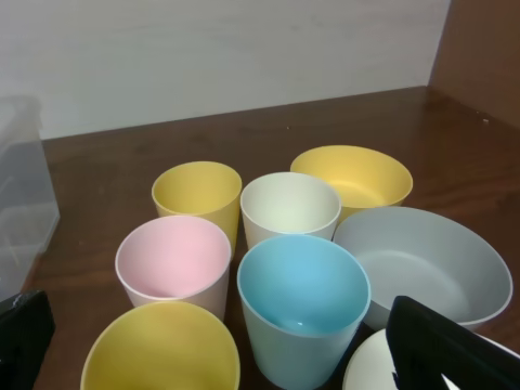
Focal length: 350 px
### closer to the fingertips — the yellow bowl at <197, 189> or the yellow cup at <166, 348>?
the yellow cup

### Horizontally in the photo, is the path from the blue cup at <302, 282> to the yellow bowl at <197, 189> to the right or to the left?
left

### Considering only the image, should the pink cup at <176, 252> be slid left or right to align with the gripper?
right

